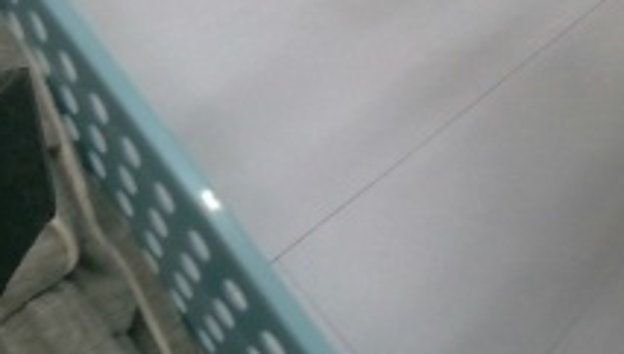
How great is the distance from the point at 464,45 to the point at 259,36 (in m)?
0.10

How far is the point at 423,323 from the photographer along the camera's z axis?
0.767 ft

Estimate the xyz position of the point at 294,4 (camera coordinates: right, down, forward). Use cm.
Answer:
(-0.8, -7.8, 28.3)

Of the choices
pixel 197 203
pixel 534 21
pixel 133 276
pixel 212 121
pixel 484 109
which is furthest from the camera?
pixel 534 21

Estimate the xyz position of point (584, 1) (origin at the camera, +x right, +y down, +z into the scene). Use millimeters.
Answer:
(144, -93, 329)

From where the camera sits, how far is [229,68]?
0.26 m

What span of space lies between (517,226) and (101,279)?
0.16 metres

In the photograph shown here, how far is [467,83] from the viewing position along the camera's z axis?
28.7 cm

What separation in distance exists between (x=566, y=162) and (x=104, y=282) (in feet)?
0.66

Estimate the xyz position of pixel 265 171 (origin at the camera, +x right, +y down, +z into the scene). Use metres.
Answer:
(-0.018, -0.002, 0.244)

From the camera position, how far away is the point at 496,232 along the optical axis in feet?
0.84

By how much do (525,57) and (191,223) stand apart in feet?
0.69

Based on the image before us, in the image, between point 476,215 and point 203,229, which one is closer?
point 203,229

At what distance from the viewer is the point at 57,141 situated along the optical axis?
17.7cm

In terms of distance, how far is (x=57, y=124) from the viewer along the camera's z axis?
0.18m

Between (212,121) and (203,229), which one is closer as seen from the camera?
(203,229)

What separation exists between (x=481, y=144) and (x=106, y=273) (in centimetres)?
16.6

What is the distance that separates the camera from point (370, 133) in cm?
26.3

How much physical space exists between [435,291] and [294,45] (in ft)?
0.39

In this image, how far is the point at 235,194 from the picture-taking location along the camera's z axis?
0.780 feet

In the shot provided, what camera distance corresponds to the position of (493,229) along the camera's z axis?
0.845 ft

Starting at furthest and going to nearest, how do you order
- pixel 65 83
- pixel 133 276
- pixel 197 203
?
pixel 133 276
pixel 65 83
pixel 197 203

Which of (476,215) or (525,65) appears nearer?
(476,215)
